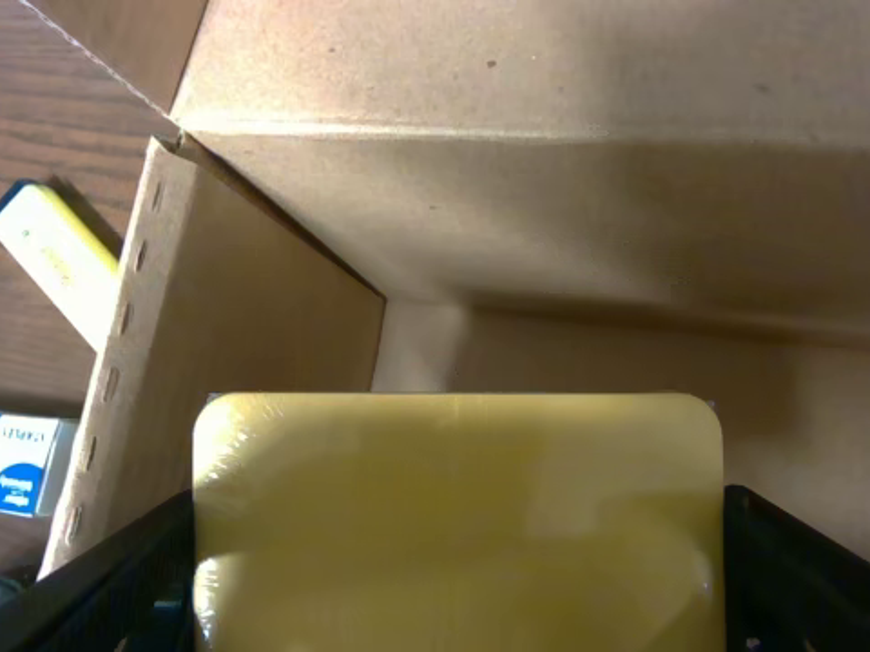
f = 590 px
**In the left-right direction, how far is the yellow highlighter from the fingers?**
Left: 138 mm

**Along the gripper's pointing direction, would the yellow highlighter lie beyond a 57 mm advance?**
Yes

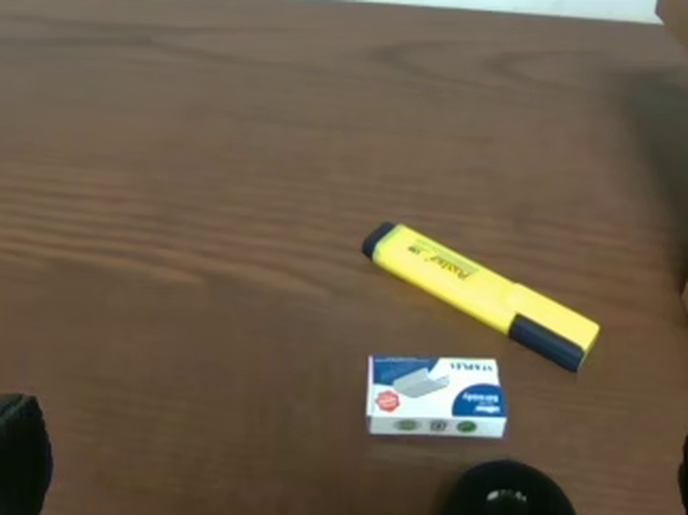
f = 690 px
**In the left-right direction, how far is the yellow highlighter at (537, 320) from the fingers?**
Right: 77 mm

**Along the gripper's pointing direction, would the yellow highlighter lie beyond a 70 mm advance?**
Yes

